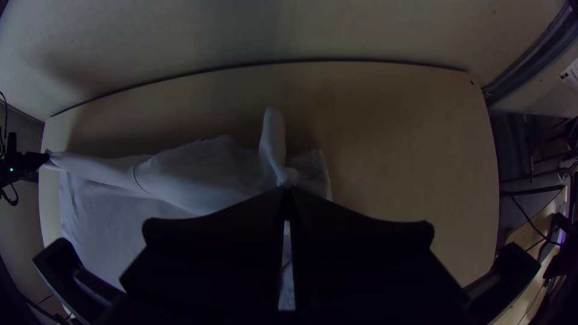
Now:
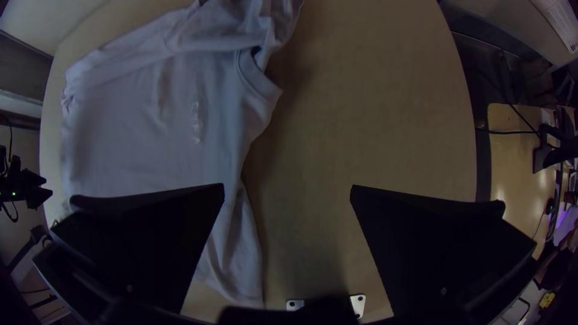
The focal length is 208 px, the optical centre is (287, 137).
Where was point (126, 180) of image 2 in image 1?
out of view
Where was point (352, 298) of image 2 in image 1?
out of view
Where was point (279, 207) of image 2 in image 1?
out of view
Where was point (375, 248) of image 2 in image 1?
on the gripper
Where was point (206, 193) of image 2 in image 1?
on the gripper
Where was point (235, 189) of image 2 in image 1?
out of view
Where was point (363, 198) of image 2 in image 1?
on the gripper
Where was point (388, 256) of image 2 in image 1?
on the gripper
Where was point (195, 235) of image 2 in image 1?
on the gripper
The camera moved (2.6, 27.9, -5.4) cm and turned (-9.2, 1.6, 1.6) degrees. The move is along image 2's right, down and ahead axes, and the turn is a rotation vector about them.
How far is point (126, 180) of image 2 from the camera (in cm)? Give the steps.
Match in image 1: out of view, so can't triangulate
Estimated depth ≈ 26.2 cm
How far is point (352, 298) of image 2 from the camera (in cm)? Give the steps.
Match in image 1: out of view, so can't triangulate
Estimated depth ≈ 22.5 cm
